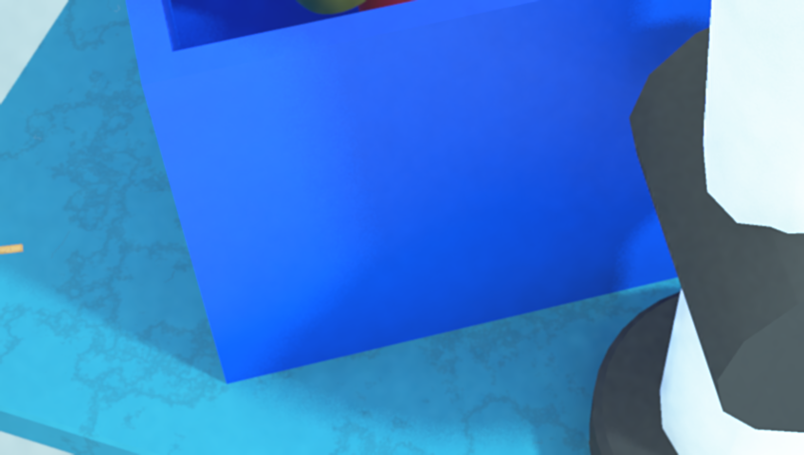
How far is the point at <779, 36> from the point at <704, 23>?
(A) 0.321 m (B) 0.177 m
B
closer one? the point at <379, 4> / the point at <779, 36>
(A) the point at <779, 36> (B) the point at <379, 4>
A
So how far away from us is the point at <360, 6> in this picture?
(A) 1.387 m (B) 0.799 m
B
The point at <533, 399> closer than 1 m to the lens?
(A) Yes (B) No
A
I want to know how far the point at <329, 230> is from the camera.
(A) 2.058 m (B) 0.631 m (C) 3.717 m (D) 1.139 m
B
